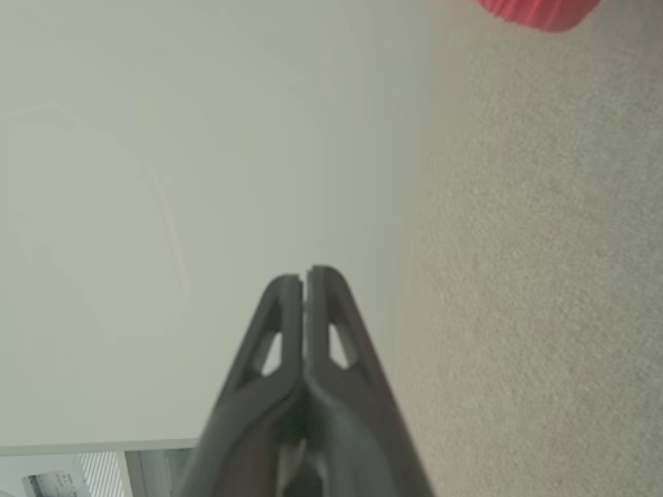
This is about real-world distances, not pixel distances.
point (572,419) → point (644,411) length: 2 inches
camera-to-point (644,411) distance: 9 inches
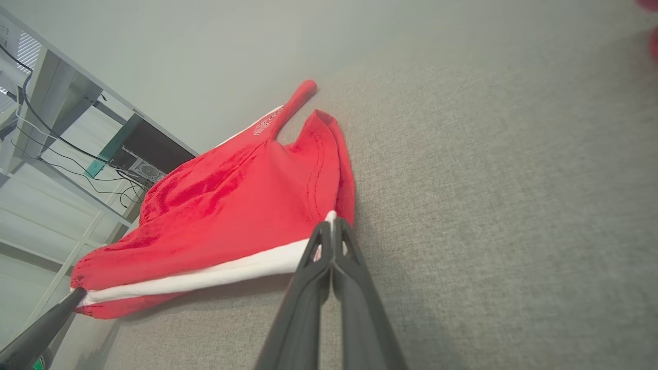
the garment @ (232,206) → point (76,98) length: 57 inches
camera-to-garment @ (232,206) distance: 9 inches
